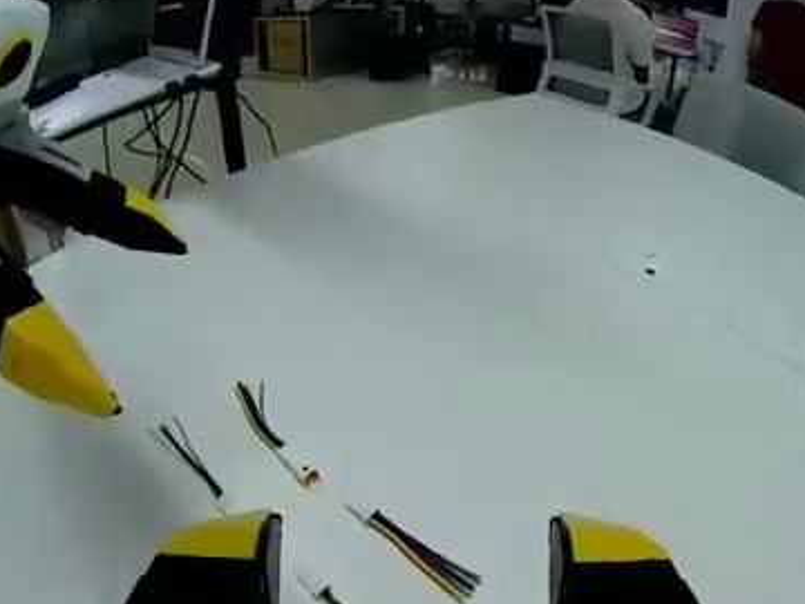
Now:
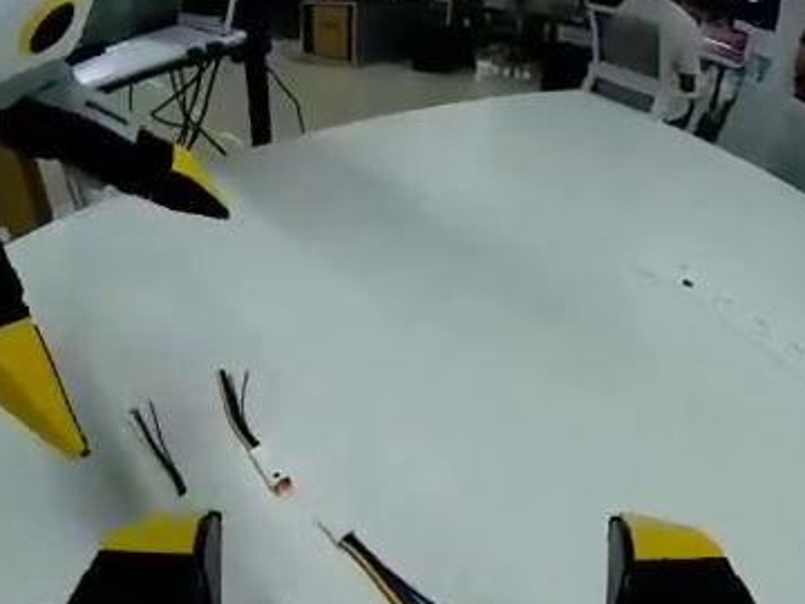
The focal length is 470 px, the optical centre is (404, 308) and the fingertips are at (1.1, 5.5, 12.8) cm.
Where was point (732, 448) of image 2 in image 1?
[705, 417]
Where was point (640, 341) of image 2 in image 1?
[614, 328]
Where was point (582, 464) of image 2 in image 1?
[572, 442]
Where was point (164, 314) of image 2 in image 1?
[172, 336]
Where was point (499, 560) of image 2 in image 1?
[507, 523]
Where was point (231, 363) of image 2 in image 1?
[246, 375]
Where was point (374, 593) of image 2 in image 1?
[404, 562]
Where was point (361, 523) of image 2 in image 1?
[384, 502]
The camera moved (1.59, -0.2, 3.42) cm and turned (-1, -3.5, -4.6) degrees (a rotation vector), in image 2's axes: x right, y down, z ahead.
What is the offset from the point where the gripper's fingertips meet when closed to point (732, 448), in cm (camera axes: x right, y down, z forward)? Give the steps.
In image 1: (705, 417)
Lens distortion: too large to triangulate
Estimated depth ≈ 23.5 cm
Right of the camera ≈ 20.7 cm
Down from the camera ≈ 8.9 cm
From the fingertips = (right, down, depth) - fingertips = (20.7, 8.9, 23.5) - (1.1, 5.5, 12.8) = (19.6, 3.4, 10.7) cm
Is that point where the fingertips would close? no
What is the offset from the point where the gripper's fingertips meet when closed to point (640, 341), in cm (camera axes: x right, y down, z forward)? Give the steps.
In image 1: (614, 328)
Lens distortion: too large to triangulate
Estimated depth ≈ 31.1 cm
Right of the camera ≈ 17.2 cm
Down from the camera ≈ 2.4 cm
From the fingertips = (right, down, depth) - fingertips = (17.2, 2.4, 31.1) - (1.1, 5.5, 12.8) = (16.1, -3.1, 18.3) cm
Is that point where the fingertips would close? no
